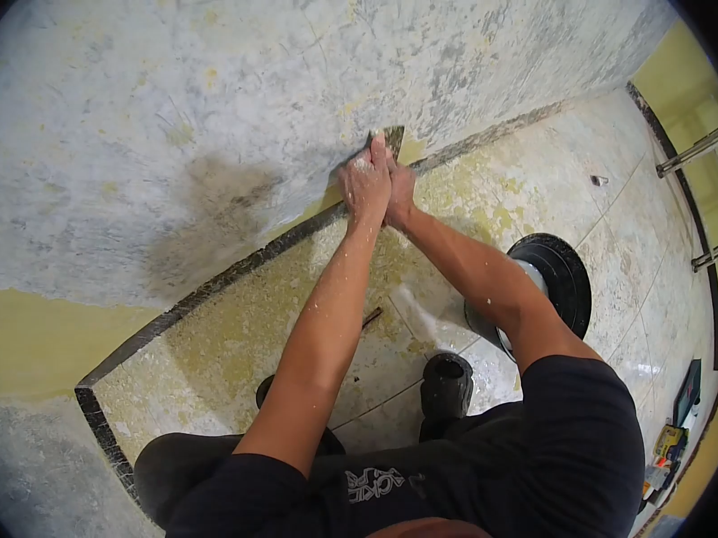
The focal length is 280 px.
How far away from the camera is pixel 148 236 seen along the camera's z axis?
28.1cm

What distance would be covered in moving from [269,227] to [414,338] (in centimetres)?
39.3

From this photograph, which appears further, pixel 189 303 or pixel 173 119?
pixel 189 303

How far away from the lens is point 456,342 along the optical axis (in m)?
0.605

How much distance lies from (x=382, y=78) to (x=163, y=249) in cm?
37.6

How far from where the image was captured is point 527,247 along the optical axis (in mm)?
469

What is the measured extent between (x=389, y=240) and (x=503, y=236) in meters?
0.305

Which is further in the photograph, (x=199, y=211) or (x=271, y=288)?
(x=271, y=288)

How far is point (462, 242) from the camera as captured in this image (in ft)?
1.148

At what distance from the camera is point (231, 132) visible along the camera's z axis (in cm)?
22.9

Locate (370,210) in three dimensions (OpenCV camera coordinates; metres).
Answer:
(0.017, -0.080, 0.374)

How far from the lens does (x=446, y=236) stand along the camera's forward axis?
1.198 ft

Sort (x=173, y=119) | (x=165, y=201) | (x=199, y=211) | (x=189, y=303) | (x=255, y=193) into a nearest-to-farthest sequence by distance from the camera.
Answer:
(x=173, y=119) < (x=165, y=201) < (x=199, y=211) < (x=255, y=193) < (x=189, y=303)

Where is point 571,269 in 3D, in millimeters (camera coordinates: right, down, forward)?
(416, 1, 419)

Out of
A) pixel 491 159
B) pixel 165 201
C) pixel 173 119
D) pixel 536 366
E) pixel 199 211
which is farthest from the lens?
pixel 491 159

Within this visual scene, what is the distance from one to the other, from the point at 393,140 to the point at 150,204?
357mm

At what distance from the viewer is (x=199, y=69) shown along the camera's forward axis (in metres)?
0.143

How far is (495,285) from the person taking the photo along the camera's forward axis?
30.9 cm

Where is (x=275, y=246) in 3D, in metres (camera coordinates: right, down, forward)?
(-0.180, -0.049, 0.576)

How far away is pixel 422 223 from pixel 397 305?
274mm

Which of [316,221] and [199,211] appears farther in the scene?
[316,221]

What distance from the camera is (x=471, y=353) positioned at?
597mm

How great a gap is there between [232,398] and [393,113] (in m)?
0.705
